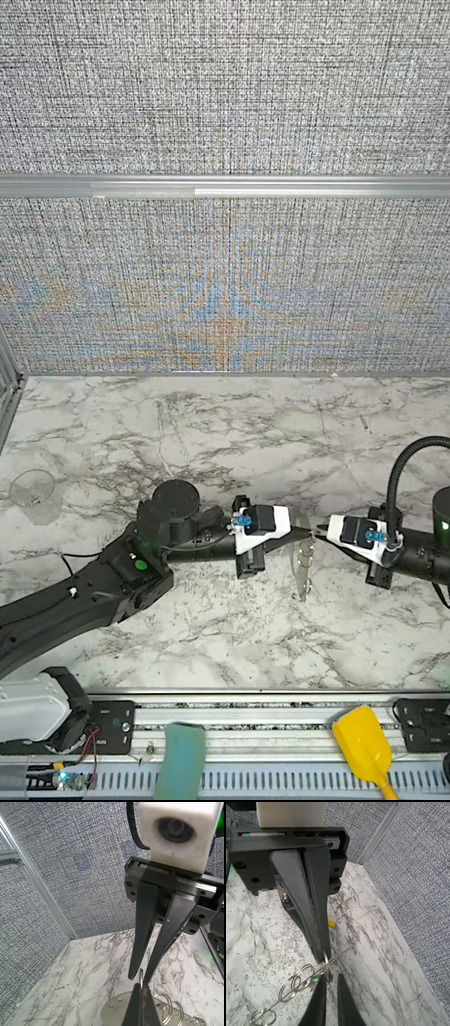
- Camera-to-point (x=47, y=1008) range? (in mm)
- 478mm.
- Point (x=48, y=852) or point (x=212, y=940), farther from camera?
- Point (x=48, y=852).
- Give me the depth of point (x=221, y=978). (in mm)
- 288mm.
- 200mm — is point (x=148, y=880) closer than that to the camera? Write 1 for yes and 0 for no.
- 1
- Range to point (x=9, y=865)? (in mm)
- 685mm.
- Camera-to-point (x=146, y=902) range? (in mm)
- 111mm.
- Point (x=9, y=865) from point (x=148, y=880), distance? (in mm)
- 755mm.
